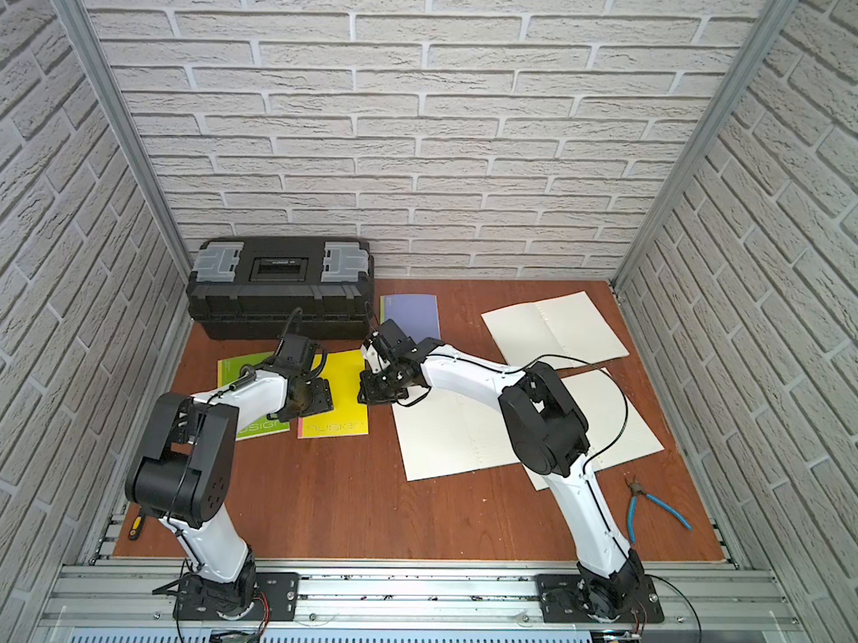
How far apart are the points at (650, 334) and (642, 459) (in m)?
0.37
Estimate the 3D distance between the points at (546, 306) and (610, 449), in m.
0.65
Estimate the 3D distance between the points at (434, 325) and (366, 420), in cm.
30.9
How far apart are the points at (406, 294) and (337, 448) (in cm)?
45.7
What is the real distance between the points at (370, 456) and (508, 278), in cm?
64.7
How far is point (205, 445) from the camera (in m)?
0.49
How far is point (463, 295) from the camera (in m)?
1.21
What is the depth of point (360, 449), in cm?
92.9
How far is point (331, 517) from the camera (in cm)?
84.2
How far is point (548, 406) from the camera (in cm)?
63.8
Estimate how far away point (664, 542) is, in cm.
82.2
